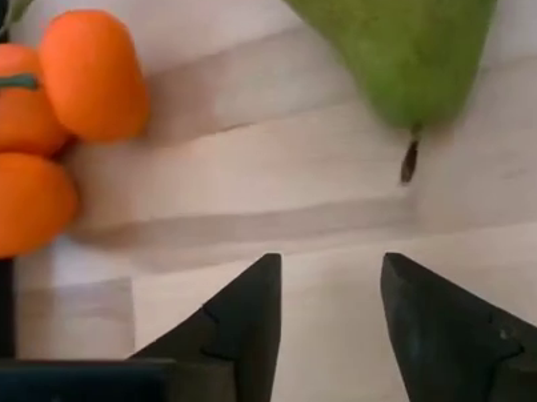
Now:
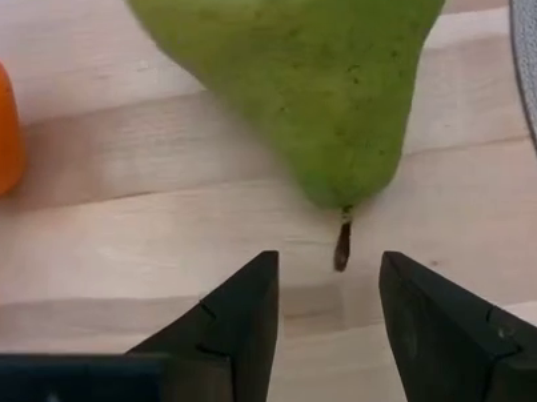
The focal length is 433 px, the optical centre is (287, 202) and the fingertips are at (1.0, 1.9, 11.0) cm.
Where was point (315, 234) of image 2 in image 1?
[388, 152]
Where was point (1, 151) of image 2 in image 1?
[130, 97]
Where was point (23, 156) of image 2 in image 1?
[147, 100]
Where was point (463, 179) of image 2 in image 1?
out of view
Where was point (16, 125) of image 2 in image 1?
[140, 76]
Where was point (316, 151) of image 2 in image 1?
[393, 71]
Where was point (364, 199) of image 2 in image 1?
[436, 116]
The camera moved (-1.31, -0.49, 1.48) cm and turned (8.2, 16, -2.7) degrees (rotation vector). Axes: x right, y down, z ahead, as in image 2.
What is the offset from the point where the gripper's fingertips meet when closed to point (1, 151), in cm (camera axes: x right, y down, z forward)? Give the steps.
Same point in image 1: (130, 97)
Lens distortion: small, but the point shifts too little to triangulate reliably
Depth by eye ≈ 11.9 cm
Right of the camera = (x − centre x) × depth / focal length = (1 − 287) × 11.9 / 433 = -7.9 cm
Down from the camera = (y − centre y) × depth / focal length = (151 − 202) × 11.9 / 433 = -1.4 cm
Offset = (right, down, depth) − fingertips = (-7.9, -1.4, 11.9) − (1.0, 1.9, 11.0) = (-8.9, -3.3, 0.9) cm
Is that point where the fingertips would close? no
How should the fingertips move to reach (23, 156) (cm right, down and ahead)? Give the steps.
Same point in image 1: (147, 100)
Lens distortion: small, but the point shifts too little to triangulate reliably
Depth by eye ≈ 12.9 cm
Right of the camera = (x − centre x) × depth / focal length = (23 − 287) × 12.9 / 433 = -7.9 cm
Down from the camera = (y − centre y) × depth / focal length = (156 − 202) × 12.9 / 433 = -1.4 cm
Offset = (right, down, depth) − fingertips = (-7.9, -1.4, 12.9) − (1.0, 1.9, 11.0) = (-8.9, -3.3, 1.9) cm
Is that point where the fingertips would close? no
